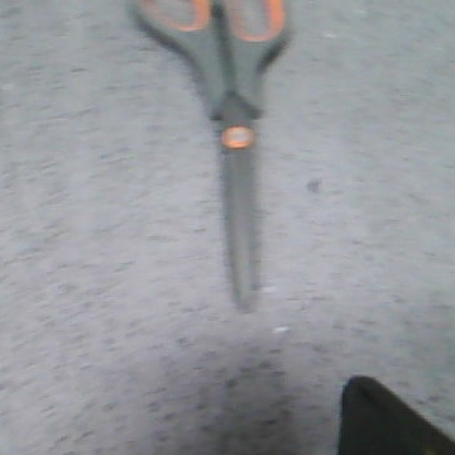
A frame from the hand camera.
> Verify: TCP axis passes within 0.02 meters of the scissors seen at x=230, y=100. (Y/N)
N
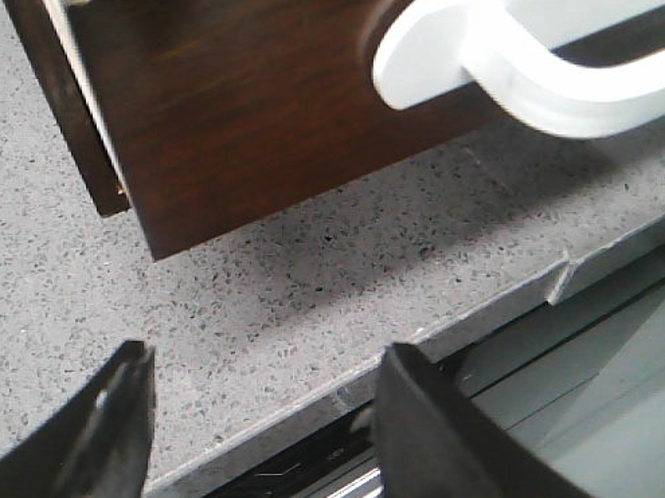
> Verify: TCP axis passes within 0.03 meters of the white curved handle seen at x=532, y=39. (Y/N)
N
